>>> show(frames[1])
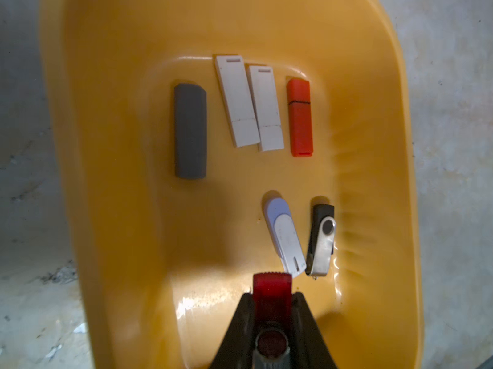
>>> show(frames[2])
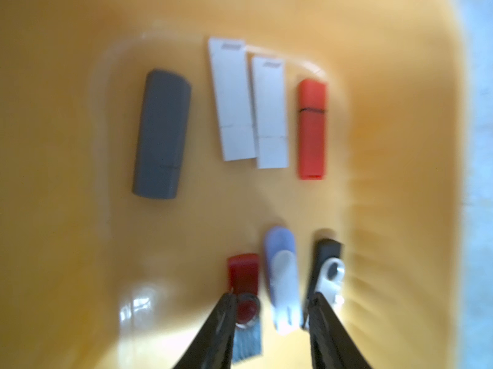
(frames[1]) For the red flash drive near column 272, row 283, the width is 15 millimetres.
